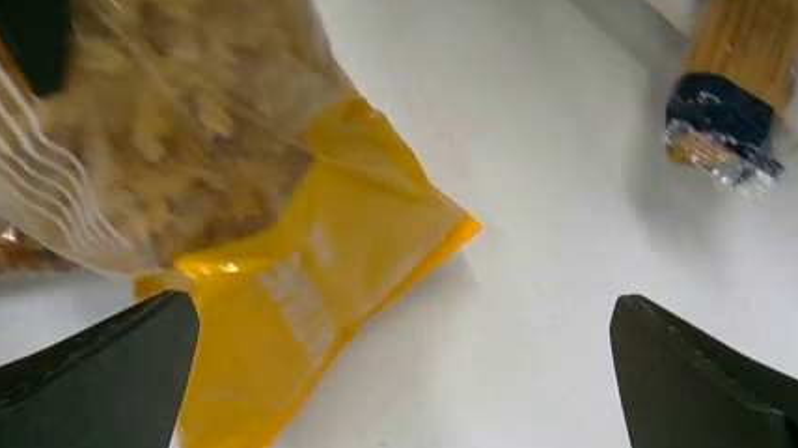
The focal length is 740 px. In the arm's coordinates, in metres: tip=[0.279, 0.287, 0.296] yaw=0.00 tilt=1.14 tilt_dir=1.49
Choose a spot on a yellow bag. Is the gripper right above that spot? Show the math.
Yellow bag: pixel (207, 157)
Where the gripper would land: (338, 376)
Error right in the picture ≈ -0.052 m
Error up in the picture ≈ 0.057 m
Picture right, in the arm's axes = (cos(yaw), sin(yaw)) = (cos(0.00), sin(0.00)) = (1.000, 0.000)
Picture up, in the arm's axes = (-sin(yaw), cos(yaw)) = (0.000, 1.000)
Move = error right × picture right + error up × picture up = -0.052 × (1.000, 0.000) + 0.057 × (0.000, 1.000) = (-0.052, 0.057) m
Goal = tip + move = (0.279, 0.287) + (-0.052, 0.057) = (0.227, 0.344) m
Distance to move = √((-0.052)² + 0.057²) = 0.077 m
Lined up (within 0.02 m)? 0.077 ≥ 0.02, so no
